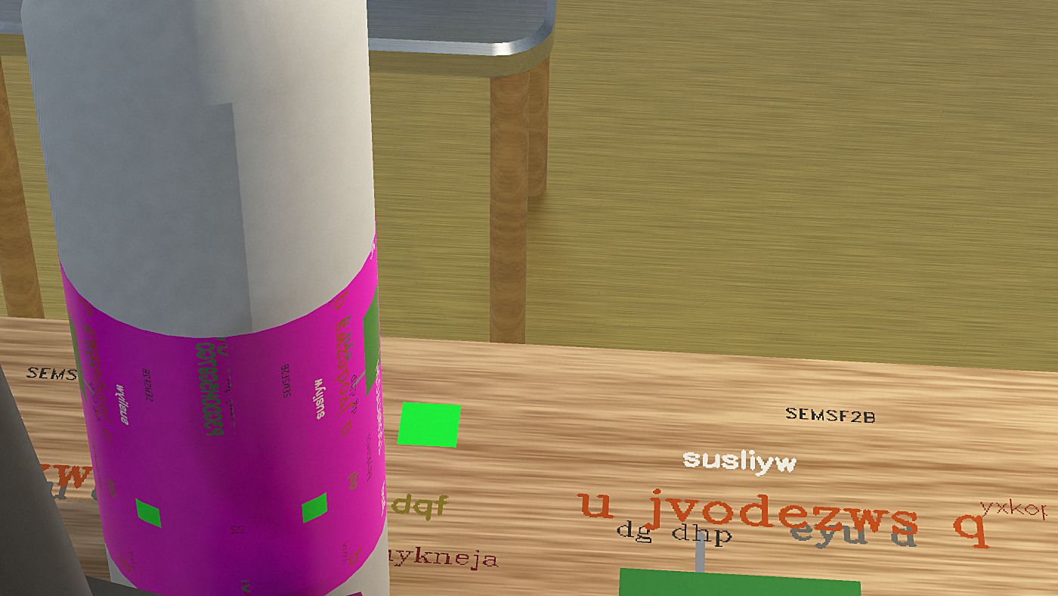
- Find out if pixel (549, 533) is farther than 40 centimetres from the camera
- Yes
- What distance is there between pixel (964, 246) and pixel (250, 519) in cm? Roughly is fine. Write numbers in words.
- One hundred sixty-one centimetres
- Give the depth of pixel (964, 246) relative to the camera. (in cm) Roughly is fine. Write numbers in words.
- Two hundred twenty-one centimetres
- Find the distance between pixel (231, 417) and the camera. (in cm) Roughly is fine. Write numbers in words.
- Sixty-six centimetres
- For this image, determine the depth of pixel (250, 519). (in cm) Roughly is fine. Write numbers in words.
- Sixty-eight centimetres
